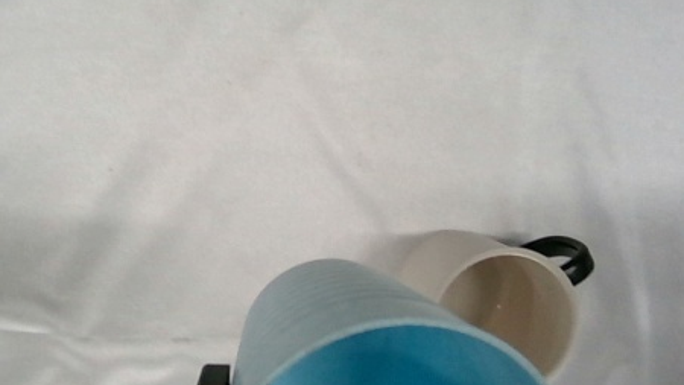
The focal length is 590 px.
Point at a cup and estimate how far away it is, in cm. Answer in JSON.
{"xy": [511, 292], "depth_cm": 42.3}
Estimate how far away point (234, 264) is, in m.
0.423
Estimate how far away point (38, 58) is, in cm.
40.0
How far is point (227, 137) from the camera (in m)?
0.413
